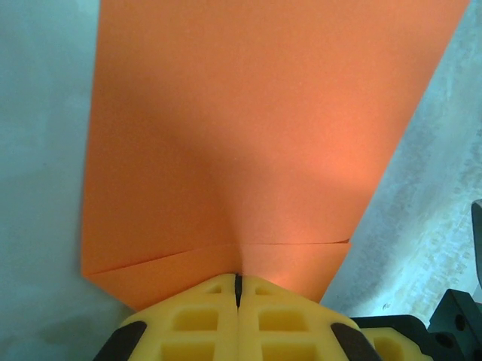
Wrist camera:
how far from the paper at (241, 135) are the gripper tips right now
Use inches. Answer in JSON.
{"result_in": 2.0}

